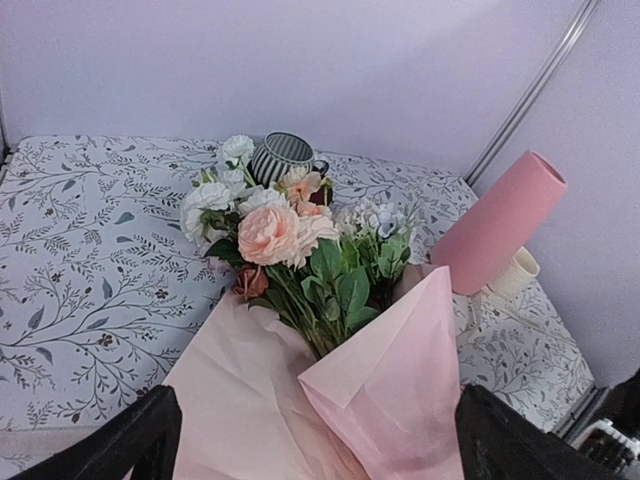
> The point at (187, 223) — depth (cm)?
Depth: 36.9 cm.
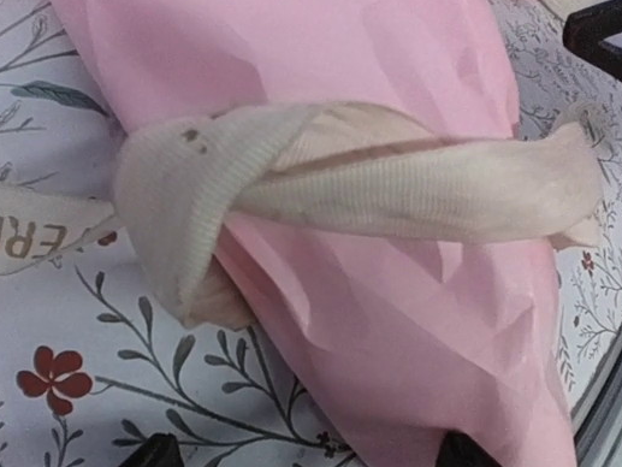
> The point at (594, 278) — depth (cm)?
Depth: 22.7 cm.
